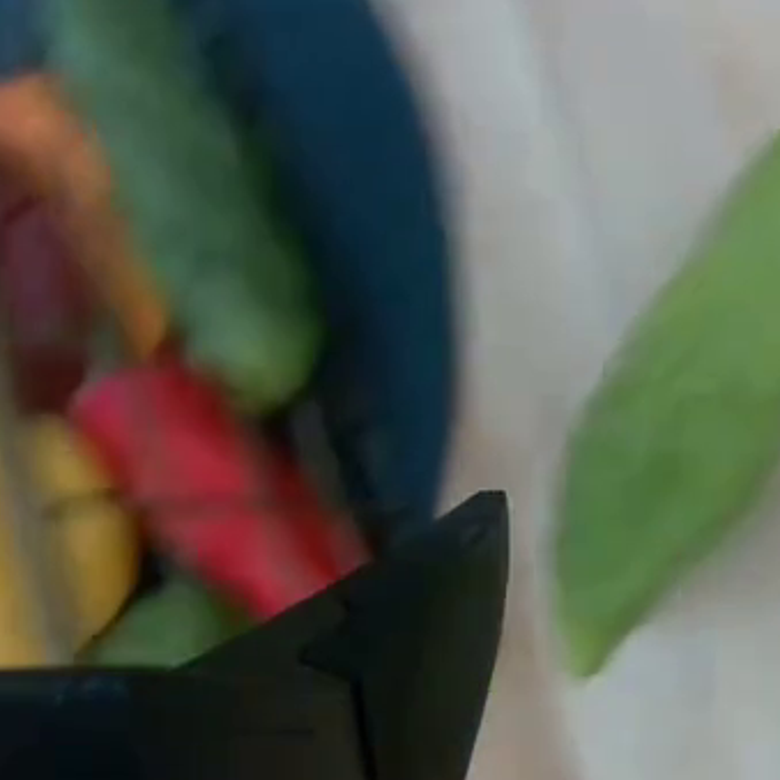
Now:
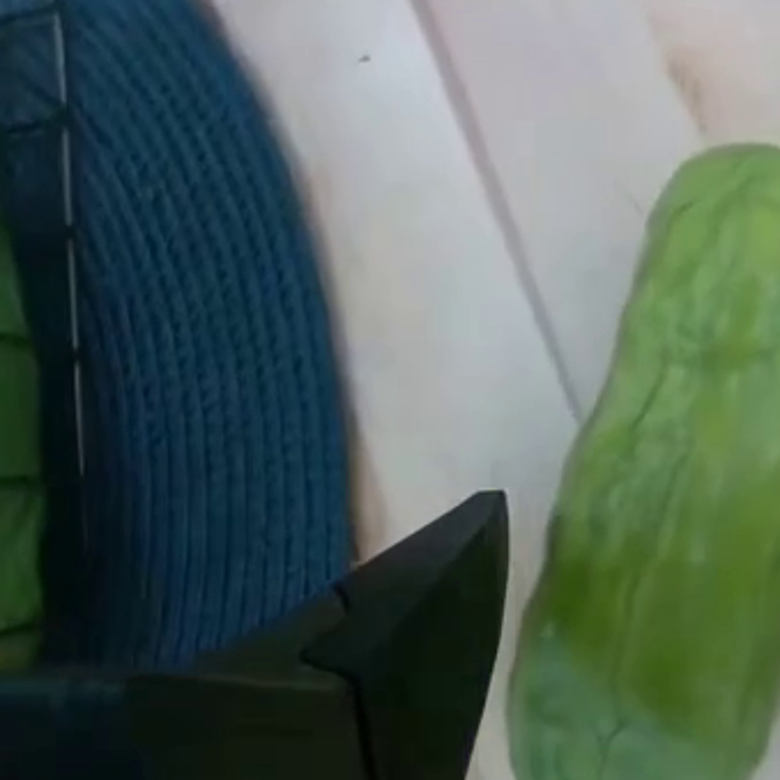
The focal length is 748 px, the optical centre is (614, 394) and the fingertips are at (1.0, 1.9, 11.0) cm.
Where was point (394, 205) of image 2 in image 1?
[500, 158]
